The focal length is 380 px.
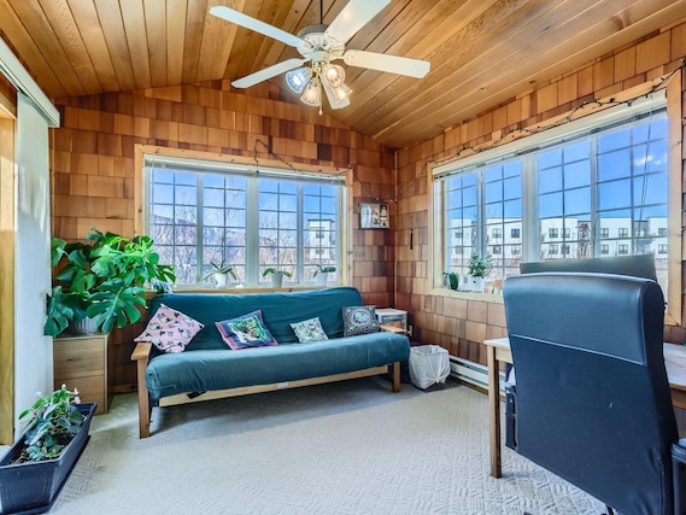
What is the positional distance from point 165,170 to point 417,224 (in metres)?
2.63

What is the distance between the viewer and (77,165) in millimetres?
3247

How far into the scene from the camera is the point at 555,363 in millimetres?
1270

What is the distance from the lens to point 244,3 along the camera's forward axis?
96.6 inches

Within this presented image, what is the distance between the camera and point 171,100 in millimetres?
3556

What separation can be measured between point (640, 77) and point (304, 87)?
207 centimetres

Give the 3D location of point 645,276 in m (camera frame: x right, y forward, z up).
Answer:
(1.51, 1.89, -0.10)

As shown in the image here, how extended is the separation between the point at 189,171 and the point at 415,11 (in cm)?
244

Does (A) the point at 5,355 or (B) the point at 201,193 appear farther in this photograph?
(B) the point at 201,193

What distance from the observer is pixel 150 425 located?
2655mm

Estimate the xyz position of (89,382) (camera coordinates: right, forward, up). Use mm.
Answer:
(-1884, 2844, -933)

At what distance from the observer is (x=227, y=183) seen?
3853 millimetres

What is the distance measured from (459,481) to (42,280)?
116 inches

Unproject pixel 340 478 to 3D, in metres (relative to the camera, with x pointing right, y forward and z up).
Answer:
(-0.01, 2.06, -1.19)

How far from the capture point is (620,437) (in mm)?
1125

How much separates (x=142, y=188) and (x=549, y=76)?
3488mm

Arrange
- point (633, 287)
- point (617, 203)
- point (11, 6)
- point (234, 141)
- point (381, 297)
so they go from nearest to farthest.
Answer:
point (633, 287), point (11, 6), point (617, 203), point (234, 141), point (381, 297)

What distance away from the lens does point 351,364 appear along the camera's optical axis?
3.08m

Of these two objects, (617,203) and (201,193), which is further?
(201,193)

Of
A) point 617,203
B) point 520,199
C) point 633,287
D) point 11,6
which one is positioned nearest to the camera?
point 633,287

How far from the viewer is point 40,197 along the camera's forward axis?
103 inches

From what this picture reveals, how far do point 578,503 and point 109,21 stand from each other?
12.2 ft

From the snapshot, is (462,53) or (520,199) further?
(520,199)
